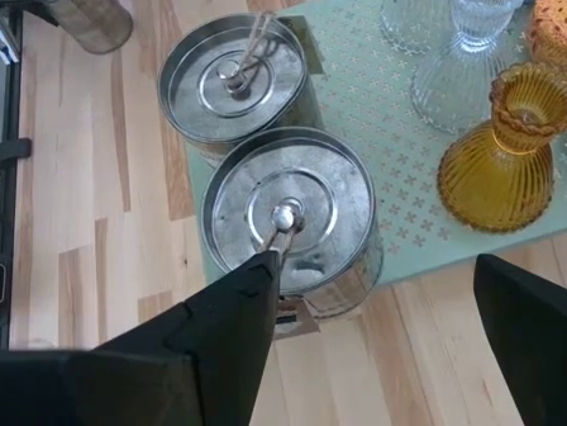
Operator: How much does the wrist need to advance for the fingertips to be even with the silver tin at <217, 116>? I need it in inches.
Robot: 4.1in
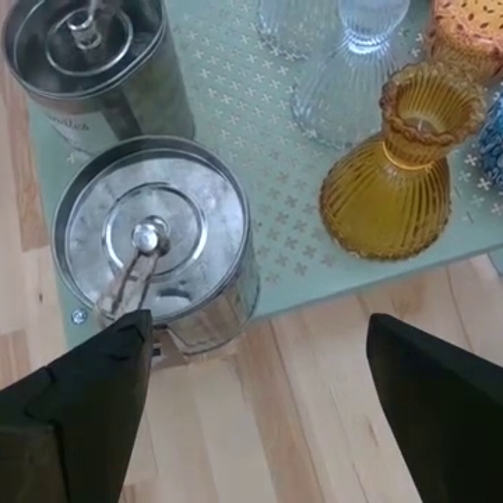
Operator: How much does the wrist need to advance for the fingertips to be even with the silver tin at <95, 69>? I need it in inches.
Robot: 4.3in
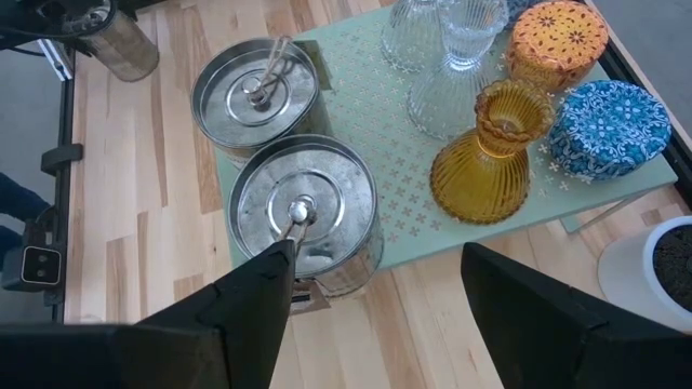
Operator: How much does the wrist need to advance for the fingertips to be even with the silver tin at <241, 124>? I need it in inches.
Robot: 4.1in
